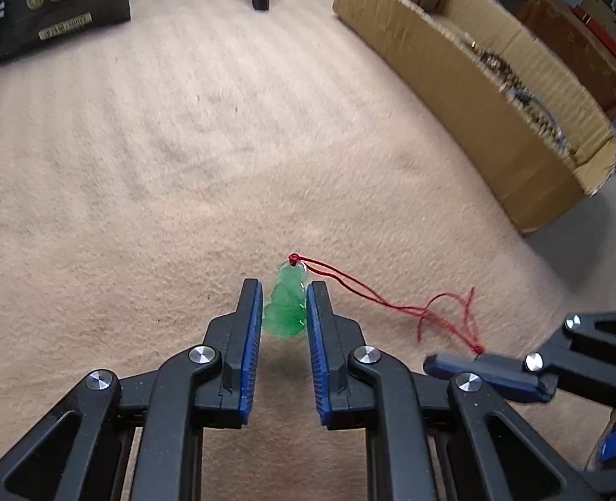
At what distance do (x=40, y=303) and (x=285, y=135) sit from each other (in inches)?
6.15

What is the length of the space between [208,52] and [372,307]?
195 millimetres

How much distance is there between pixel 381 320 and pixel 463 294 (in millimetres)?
53

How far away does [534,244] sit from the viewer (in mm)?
200

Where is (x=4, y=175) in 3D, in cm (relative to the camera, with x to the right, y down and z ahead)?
(-17.1, -3.6, 12.8)

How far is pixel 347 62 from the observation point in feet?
0.729

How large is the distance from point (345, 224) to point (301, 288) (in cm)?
5.7

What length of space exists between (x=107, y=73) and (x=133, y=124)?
5.7 centimetres

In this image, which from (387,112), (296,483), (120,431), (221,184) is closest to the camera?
(120,431)

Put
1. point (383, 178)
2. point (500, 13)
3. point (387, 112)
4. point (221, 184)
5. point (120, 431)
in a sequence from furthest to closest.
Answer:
point (500, 13)
point (387, 112)
point (383, 178)
point (221, 184)
point (120, 431)

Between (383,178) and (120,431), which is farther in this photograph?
(383,178)

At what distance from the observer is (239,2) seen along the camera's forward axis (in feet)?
0.761

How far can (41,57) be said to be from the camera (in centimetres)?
16.2

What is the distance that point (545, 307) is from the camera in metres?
0.182

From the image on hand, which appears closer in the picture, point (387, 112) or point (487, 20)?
point (387, 112)

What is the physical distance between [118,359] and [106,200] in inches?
3.01

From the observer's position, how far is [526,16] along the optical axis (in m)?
1.041

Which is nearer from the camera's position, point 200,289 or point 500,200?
point 200,289

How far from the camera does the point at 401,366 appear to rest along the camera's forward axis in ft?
0.262

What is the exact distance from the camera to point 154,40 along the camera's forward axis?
19.0 cm

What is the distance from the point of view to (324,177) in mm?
175

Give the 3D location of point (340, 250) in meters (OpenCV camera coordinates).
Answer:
(0.016, 0.000, 0.162)

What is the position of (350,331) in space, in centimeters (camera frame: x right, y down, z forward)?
(1.3, 2.4, 9.7)
